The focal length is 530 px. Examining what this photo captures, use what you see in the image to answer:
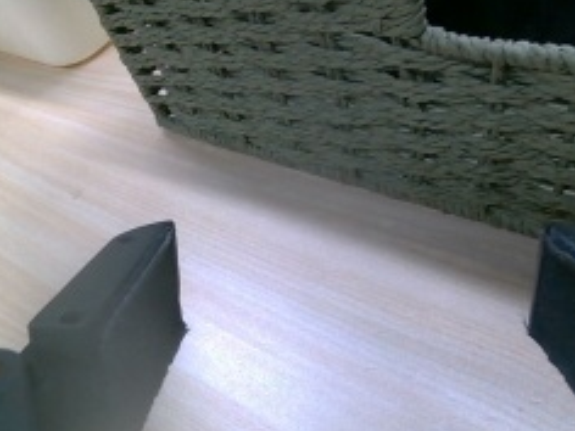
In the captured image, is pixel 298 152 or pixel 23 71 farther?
pixel 23 71

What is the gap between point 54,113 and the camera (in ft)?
1.02

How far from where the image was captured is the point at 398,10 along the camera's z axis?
0.469 ft

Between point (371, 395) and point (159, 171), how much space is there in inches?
5.80

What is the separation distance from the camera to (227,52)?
0.20 meters

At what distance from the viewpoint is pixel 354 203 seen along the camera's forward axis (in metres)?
0.21

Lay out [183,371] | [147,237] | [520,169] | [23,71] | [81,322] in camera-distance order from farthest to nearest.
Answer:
[23,71], [183,371], [520,169], [147,237], [81,322]

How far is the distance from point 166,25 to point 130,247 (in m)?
0.14

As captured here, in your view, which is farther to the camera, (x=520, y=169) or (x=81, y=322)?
(x=520, y=169)

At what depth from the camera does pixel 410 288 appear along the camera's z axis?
0.18 metres

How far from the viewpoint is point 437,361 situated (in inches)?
6.24

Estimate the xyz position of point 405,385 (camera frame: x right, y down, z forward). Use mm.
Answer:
(35, 51, 156)

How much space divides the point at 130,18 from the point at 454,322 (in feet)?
0.56

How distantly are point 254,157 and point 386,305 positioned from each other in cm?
9.8

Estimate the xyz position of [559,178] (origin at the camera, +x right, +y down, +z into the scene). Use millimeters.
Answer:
(80, -11, 152)

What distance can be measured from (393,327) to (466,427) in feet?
0.12

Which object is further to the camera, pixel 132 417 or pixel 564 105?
pixel 564 105

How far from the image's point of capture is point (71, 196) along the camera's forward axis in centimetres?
25.7

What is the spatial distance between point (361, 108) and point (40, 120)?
21.3 centimetres

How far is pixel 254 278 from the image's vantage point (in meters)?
0.20

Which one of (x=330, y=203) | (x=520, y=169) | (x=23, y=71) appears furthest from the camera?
(x=23, y=71)

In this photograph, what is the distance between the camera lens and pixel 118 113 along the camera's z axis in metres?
0.29

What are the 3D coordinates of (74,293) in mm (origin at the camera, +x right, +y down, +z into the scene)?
(-30, 11, 76)
